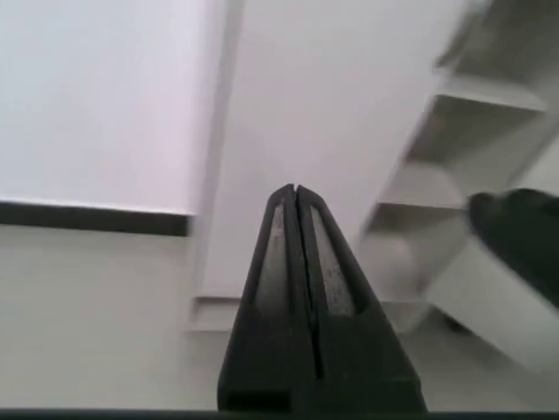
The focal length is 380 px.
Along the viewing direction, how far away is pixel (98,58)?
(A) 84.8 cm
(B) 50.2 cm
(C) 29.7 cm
(B) 50.2 cm
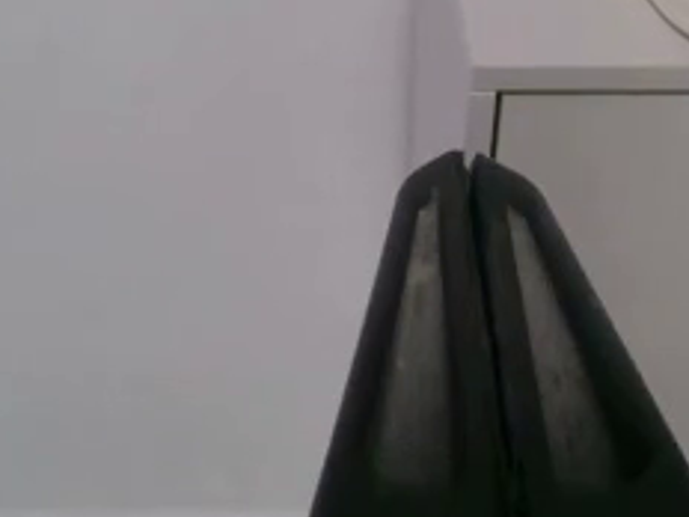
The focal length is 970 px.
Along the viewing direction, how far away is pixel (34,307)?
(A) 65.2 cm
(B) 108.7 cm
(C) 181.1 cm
(A) 65.2 cm
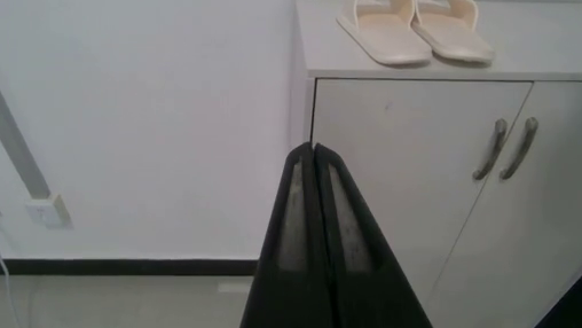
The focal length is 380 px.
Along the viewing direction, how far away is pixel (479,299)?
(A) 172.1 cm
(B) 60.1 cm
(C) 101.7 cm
(B) 60.1 cm
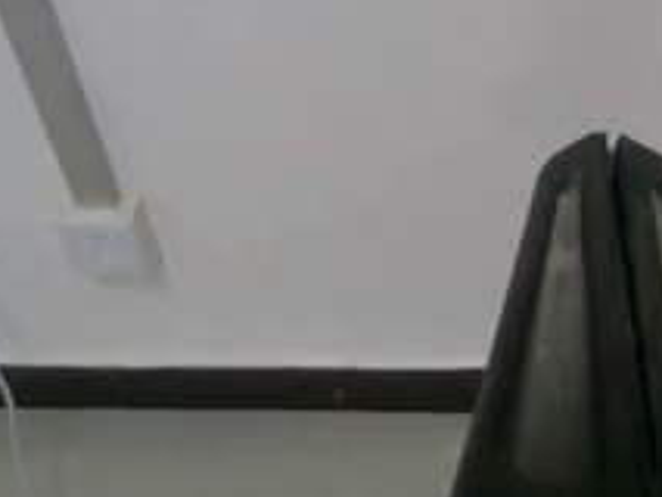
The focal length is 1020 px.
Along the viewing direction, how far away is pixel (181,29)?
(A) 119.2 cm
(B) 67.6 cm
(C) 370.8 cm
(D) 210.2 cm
(B) 67.6 cm
